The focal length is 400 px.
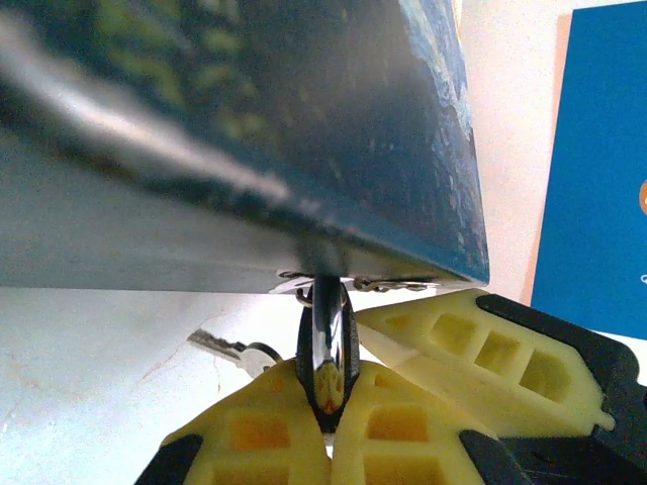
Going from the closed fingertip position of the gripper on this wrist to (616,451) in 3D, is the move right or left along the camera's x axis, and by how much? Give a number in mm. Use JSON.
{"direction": "right", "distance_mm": 61}

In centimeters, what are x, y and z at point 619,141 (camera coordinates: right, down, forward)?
(37.9, -12.8, 50.5)

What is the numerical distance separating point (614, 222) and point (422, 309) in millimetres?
545

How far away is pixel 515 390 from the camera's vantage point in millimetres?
92

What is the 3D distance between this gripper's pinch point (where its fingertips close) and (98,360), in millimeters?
80

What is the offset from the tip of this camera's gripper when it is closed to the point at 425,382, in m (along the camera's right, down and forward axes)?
(0.026, 0.004, 0.016)

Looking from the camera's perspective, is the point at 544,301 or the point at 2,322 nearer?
the point at 2,322

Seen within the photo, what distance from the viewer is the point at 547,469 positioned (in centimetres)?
11.0

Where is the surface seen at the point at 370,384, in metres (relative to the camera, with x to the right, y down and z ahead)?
(0.009, 0.029, 0.081)

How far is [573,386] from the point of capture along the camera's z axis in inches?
3.58

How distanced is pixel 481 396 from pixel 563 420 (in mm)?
18

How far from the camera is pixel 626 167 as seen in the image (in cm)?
50.5

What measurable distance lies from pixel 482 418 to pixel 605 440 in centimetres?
2.8

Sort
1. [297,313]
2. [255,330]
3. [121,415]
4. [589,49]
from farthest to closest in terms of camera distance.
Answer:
1. [589,49]
2. [297,313]
3. [255,330]
4. [121,415]

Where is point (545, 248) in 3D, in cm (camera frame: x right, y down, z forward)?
(31.5, 0.9, 56.3)

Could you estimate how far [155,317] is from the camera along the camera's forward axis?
0.142m

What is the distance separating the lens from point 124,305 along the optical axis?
0.429ft

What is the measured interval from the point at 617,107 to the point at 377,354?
0.562m

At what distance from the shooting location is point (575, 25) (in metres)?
0.507

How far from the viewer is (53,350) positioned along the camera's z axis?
112 millimetres

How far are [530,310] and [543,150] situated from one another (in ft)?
1.723

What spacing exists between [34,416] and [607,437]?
0.474 feet

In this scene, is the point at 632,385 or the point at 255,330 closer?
the point at 632,385

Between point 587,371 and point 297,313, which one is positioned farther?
point 297,313

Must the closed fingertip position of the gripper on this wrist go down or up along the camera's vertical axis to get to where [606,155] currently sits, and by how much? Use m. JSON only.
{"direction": "up", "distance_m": 0.148}

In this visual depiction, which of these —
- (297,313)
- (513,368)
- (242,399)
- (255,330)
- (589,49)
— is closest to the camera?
(242,399)

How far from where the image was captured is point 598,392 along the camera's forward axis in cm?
9.0
